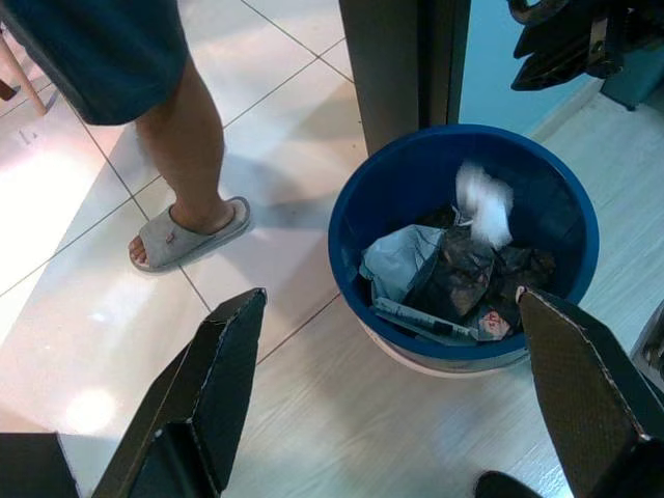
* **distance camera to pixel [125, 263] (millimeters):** 843
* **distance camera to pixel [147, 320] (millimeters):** 776
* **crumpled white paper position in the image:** [486, 202]
